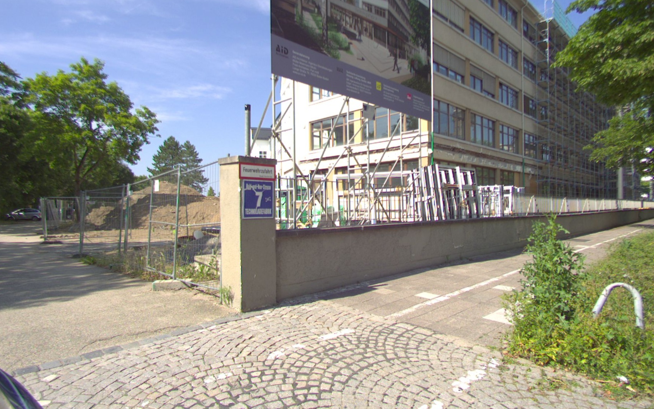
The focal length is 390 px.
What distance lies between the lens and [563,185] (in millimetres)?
43122

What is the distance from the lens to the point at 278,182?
18.1 feet

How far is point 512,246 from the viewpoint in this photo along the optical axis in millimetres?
11758

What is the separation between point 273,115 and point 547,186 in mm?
46343

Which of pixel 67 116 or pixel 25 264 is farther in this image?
pixel 67 116

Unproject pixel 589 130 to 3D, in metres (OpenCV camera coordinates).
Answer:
(36.96, -10.15, 54.55)

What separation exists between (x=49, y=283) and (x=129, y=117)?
2474 centimetres

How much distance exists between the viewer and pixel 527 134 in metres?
40.1

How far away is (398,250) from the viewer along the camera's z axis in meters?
7.49

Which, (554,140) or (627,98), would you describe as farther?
(554,140)

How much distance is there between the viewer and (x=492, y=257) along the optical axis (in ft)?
33.3

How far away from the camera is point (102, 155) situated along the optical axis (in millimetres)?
27172

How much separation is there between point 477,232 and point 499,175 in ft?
89.2

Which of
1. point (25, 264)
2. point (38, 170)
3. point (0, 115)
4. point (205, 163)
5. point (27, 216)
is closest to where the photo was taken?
point (205, 163)

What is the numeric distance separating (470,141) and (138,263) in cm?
2723

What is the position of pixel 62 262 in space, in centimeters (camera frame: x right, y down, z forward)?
(-710, 152, 1029)

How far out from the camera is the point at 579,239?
16.1 meters

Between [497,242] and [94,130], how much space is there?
94.7ft

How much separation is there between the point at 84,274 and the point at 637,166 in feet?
98.0

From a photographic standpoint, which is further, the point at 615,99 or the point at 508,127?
the point at 508,127

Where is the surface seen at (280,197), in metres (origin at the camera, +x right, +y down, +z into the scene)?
(-0.67, -0.11, 5.60)

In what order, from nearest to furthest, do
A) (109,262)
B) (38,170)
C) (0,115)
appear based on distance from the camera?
(109,262) < (0,115) < (38,170)

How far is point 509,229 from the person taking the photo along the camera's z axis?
1153 centimetres
